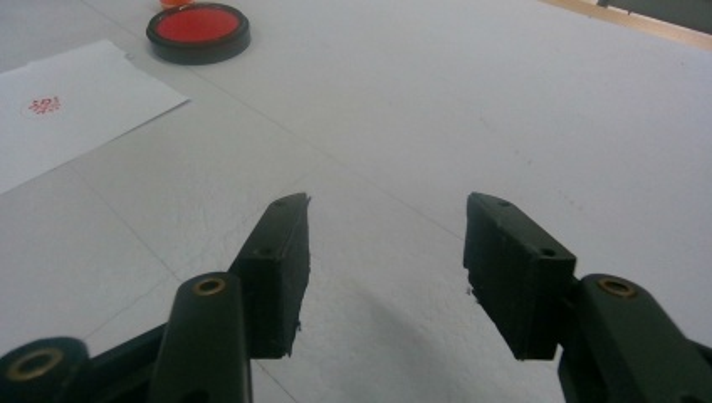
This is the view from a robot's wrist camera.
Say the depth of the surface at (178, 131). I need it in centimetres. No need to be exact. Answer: 20 centimetres
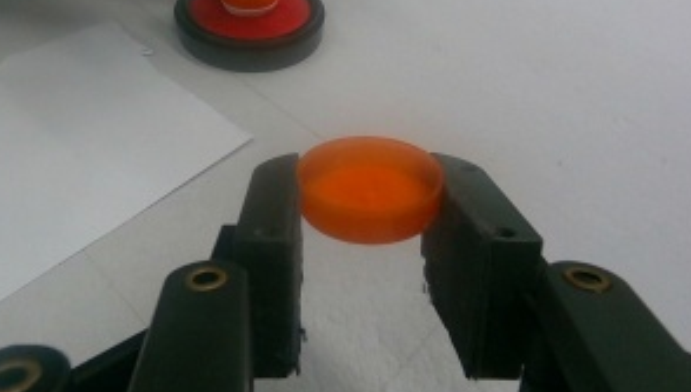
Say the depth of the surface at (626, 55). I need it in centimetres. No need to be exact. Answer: 26 centimetres
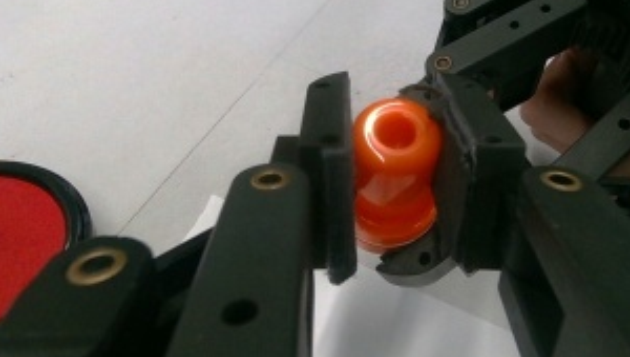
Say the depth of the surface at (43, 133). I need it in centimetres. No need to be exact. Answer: 19 centimetres
